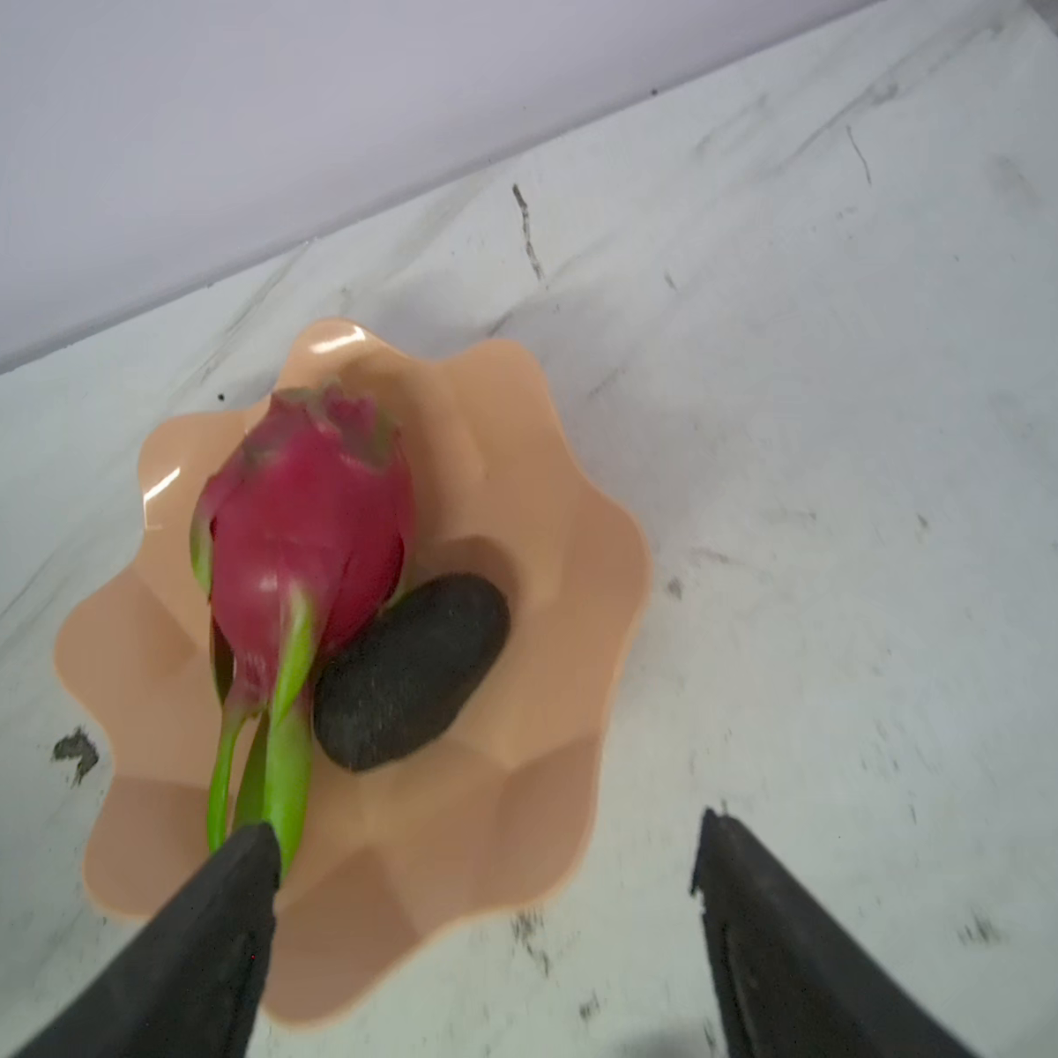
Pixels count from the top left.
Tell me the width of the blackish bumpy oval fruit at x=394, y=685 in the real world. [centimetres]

5.1 centimetres

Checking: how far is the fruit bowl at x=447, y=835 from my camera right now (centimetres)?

23.6 centimetres

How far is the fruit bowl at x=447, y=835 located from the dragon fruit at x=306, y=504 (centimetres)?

13.4 centimetres

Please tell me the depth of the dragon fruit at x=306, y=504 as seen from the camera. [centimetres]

23.2 centimetres

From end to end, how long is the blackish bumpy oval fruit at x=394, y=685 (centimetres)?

9.3 centimetres

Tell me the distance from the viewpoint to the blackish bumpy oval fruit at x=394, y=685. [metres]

0.239 metres

